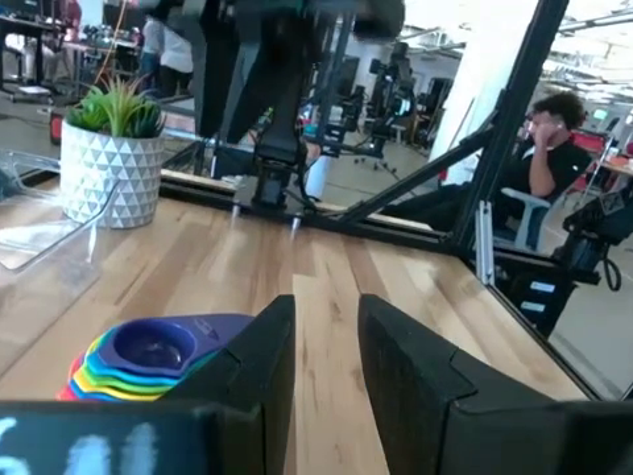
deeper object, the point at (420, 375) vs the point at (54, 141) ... the point at (54, 141)
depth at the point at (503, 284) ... 32.4 in
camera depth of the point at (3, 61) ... 176.1 in
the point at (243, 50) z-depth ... 9.5 in
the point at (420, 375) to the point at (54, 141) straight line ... 168.7 in
